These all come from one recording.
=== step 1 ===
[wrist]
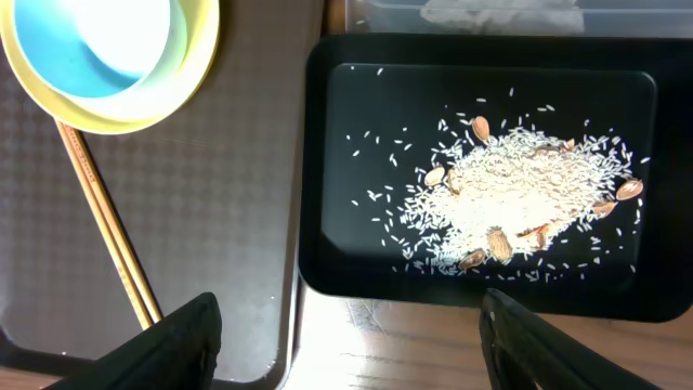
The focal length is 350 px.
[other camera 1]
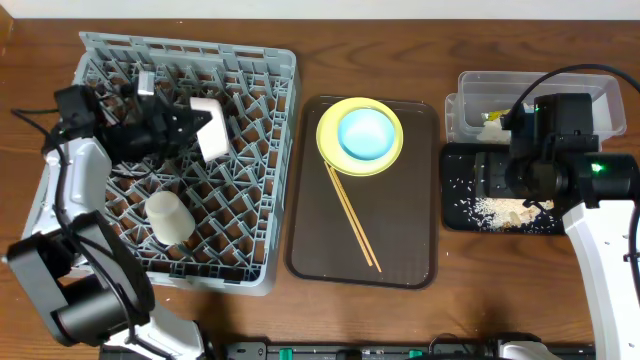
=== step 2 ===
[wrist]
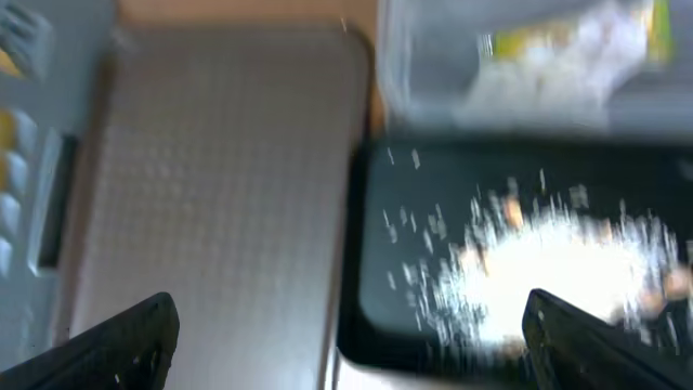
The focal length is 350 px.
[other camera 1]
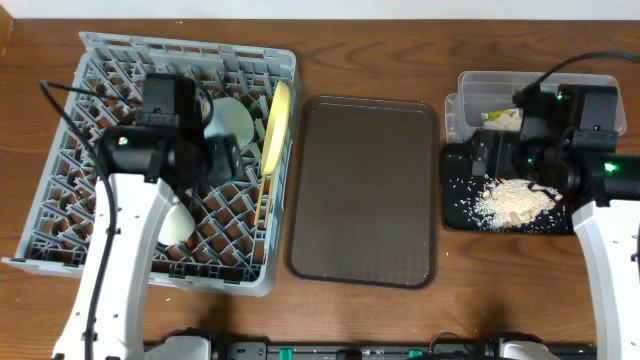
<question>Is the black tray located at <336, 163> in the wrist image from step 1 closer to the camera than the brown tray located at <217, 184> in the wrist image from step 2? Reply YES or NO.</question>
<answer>YES</answer>
